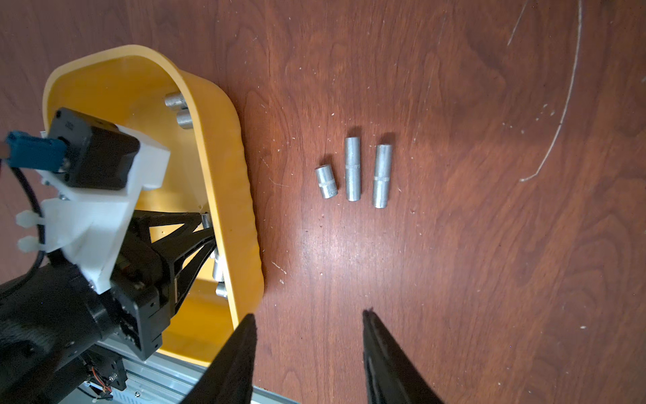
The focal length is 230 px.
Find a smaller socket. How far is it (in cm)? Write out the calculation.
Location: (324, 171)
Edge pixels: (321, 166), (331, 197)
Size in the image = √((331 - 321)² + (197 - 166)²) = 33 px
Real size ≈ 2.4 cm
Distance = focal length × real size / size in the image = 230 × 2.4 / 33 = 16.7 cm
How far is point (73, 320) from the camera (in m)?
0.141
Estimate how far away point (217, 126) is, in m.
0.162
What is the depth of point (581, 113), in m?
0.133
